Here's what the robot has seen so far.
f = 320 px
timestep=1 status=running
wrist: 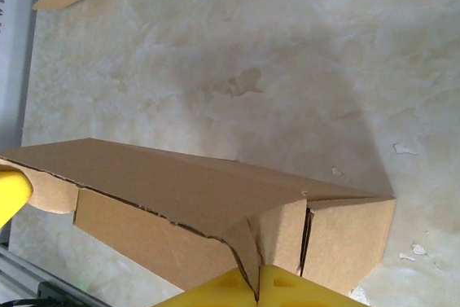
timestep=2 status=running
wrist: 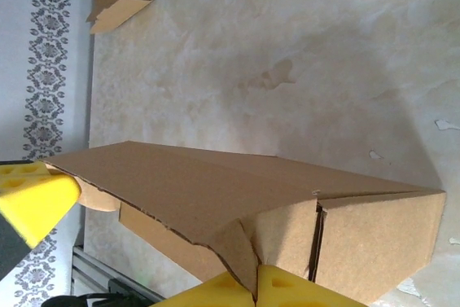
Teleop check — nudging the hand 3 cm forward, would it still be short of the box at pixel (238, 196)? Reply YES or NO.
NO.
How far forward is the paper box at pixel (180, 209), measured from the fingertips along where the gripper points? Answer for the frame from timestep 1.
0.8 cm.
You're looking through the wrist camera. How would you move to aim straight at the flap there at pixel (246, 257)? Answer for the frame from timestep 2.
Left: 0.2 cm / up: 1.6 cm.
